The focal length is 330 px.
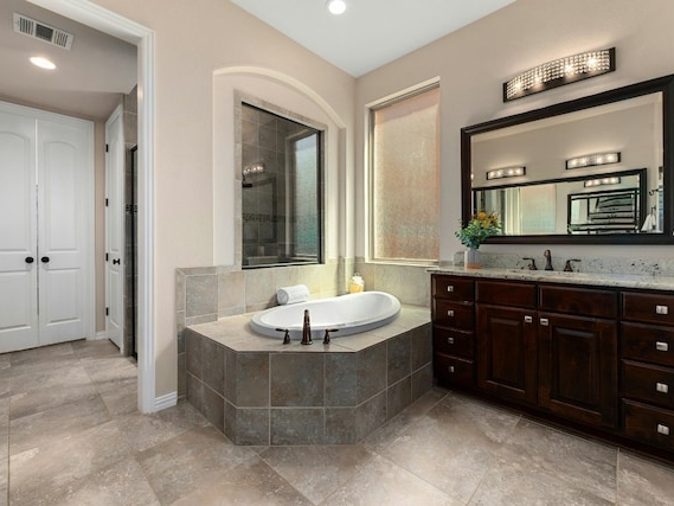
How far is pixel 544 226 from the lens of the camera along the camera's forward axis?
2419mm

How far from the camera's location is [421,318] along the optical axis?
2.64m

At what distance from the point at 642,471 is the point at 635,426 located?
204mm

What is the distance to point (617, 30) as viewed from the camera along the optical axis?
2155 millimetres

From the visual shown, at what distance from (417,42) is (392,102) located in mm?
574

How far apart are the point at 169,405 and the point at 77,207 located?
9.03 feet

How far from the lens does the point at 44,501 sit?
1351 mm

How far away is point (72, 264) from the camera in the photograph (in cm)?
357

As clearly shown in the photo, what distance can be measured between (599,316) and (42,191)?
4.91 metres

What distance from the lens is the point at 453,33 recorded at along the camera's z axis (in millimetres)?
2874

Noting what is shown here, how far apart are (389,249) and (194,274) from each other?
6.60 ft

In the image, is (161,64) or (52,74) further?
(52,74)

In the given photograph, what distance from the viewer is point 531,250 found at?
2498 mm

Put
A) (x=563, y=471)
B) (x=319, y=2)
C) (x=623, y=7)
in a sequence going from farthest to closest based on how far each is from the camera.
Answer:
(x=319, y=2) → (x=623, y=7) → (x=563, y=471)

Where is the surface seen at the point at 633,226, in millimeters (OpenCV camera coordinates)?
(1846, -162, 2098)

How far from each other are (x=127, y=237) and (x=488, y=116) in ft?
11.3

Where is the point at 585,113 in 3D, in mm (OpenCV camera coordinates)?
(1669, -940, 2249)

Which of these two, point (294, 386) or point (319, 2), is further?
point (319, 2)

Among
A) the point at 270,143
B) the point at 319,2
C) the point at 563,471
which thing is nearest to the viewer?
the point at 563,471

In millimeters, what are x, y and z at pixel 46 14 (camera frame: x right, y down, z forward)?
(-1921, -1574, 2096)

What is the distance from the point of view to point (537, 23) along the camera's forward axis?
245cm

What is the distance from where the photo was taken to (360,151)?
3628 millimetres

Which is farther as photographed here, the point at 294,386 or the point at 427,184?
the point at 427,184
